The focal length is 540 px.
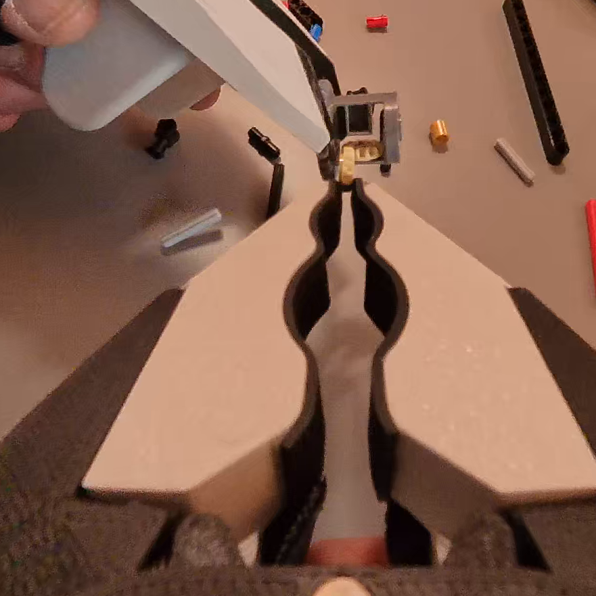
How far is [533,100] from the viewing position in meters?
0.233

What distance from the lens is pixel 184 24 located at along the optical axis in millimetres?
121

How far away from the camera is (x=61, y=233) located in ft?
0.679

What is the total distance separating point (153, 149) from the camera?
214 mm

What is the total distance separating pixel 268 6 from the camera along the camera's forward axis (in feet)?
0.517

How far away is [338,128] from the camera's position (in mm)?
147

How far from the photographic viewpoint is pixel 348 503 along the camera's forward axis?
17.6 centimetres

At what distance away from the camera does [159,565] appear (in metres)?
0.064
